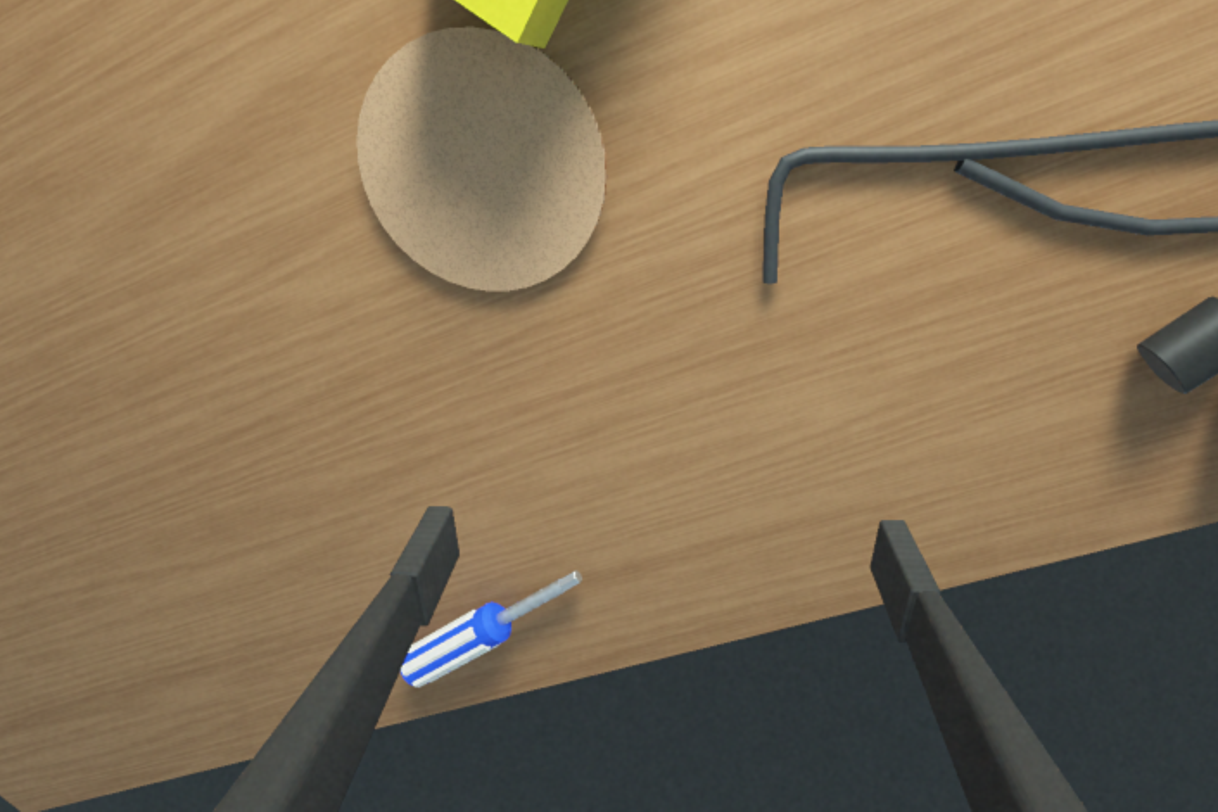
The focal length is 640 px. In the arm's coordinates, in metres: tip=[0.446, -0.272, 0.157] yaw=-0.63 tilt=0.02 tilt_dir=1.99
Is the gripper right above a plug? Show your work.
Plug: at (1213, 336)
Going straight down, the gripper lands at: (675, 348)
Offset right in the picture ≈ 0.191 m
Offset up in the picture ≈ 0.019 m
Picture right, in the arm's axes = (cos(yaw), sin(yaw)) = (cos(-0.63), sin(-0.63)) = (0.808, -0.589)
Picture up, in the arm's axes = (-sin(yaw), cos(yaw)) = (0.589, 0.808)
Move = offset right × picture right + offset up × picture up = 0.191 × (0.808, -0.589) + 0.019 × (0.589, 0.808) = (0.166, -0.097) m
Goal = tip + move = (0.446, -0.272) + (0.166, -0.097) = (0.612, -0.369) m
Distance to move = √(0.166² + (-0.097)²) = 0.192 m
Lined up (within 0.02 m)? 0.192 ≥ 0.02, so no
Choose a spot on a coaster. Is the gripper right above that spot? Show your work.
Coaster: at (481, 159)
Going straight down, the gripper lands at: (675, 348)
Offset right in the picture ≈ -0.071 m
Offset up in the picture ≈ 0.071 m
Picture right, in the arm's axes = (cos(yaw), sin(yaw)) = (cos(-0.63), sin(-0.63)) = (0.808, -0.589)
Picture up, in the arm's axes = (-sin(yaw), cos(yaw)) = (0.589, 0.808)
Move = offset right × picture right + offset up × picture up = -0.071 × (0.808, -0.589) + 0.071 × (0.589, 0.808) = (-0.016, 0.099) m
Goal = tip + move = (0.446, -0.272) + (-0.016, 0.099) = (0.430, -0.173) m
Distance to move = √((-0.016)² + 0.099²) = 0.100 m
Lined up (within 0.02 m)? 0.100 ≥ 0.02, so no
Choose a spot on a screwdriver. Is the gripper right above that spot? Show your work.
Screwdriver: at (472, 634)
Going straight down, the gripper lands at: (675, 348)
Offset right in the picture ≈ -0.094 m
Offset up in the picture ≈ -0.145 m
Picture right, in the arm's axes = (cos(yaw), sin(yaw)) = (cos(-0.63), sin(-0.63)) = (0.808, -0.589)
Picture up, in the arm's axes = (-sin(yaw), cos(yaw)) = (0.589, 0.808)
Move = offset right × picture right + offset up × picture up = -0.094 × (0.808, -0.589) + (-0.145) × (0.589, 0.808) = (-0.161, -0.062) m
Goal = tip + move = (0.446, -0.272) + (-0.161, -0.062) = (0.285, -0.334) m
Distance to move = √((-0.161)² + (-0.062)²) = 0.173 m
Lined up (within 0.02 m)? 0.173 ≥ 0.02, so no
